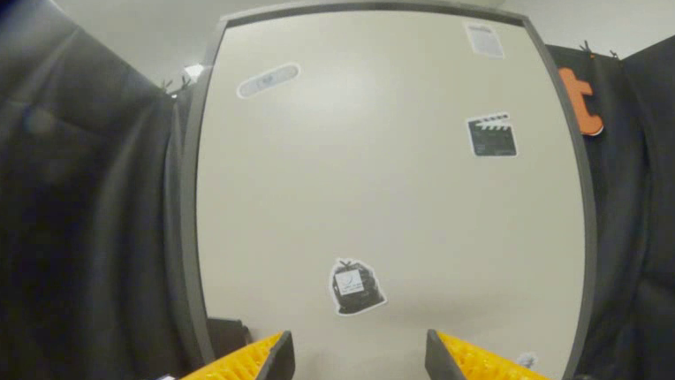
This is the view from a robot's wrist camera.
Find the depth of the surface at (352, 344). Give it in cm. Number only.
18.9

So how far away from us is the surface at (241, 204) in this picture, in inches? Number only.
8.6

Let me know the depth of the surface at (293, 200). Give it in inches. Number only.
8.5

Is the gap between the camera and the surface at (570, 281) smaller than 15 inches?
yes

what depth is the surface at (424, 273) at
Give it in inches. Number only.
7.7

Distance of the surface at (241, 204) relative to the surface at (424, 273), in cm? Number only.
15.1

